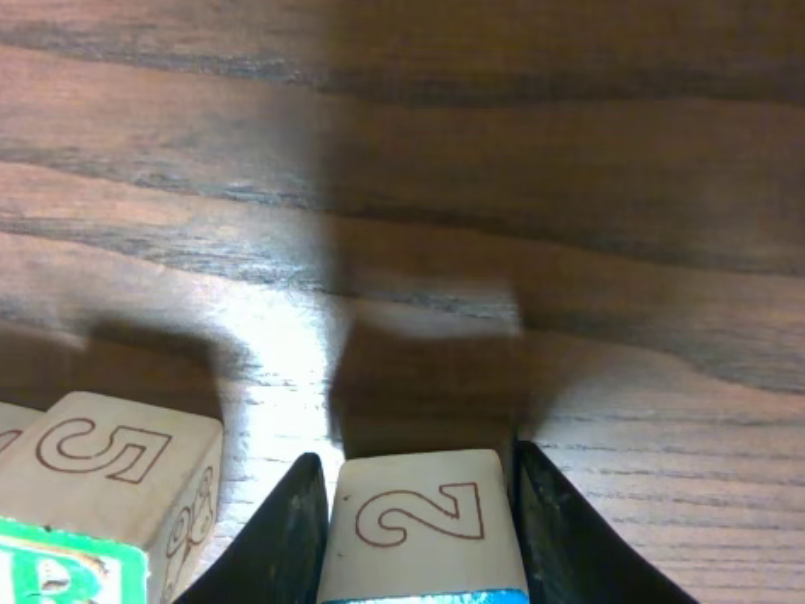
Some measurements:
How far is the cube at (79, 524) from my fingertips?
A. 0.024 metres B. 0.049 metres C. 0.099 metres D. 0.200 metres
B
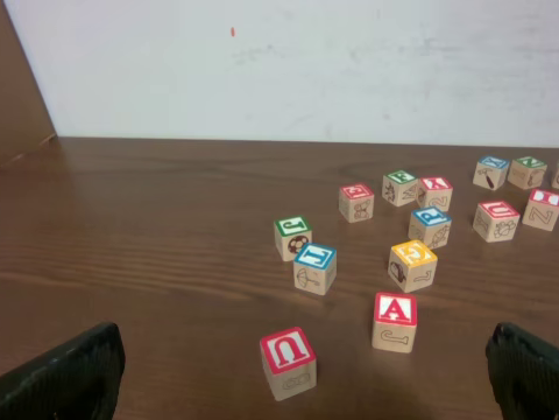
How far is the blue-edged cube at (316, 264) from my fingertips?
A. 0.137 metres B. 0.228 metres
B
